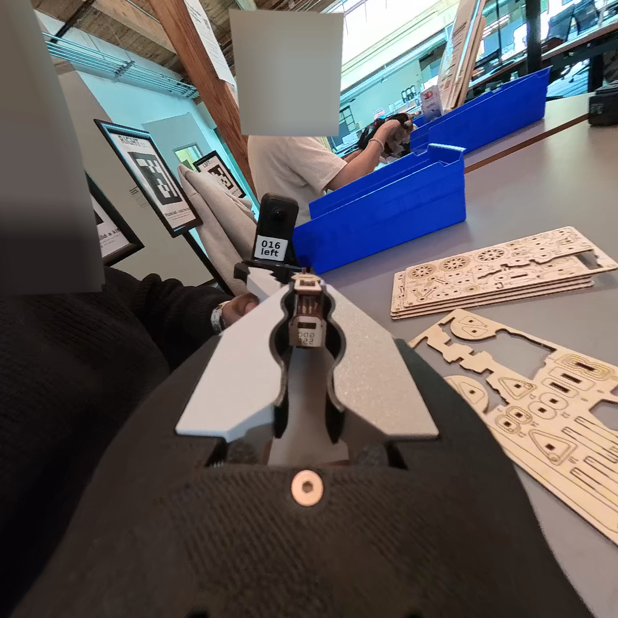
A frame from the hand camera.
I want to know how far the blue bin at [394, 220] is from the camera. 422 mm
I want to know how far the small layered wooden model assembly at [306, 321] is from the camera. 137 mm
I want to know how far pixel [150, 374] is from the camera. 275 mm
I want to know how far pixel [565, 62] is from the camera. 1927 mm
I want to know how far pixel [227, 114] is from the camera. 1555 mm
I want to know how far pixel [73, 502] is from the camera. 185 mm
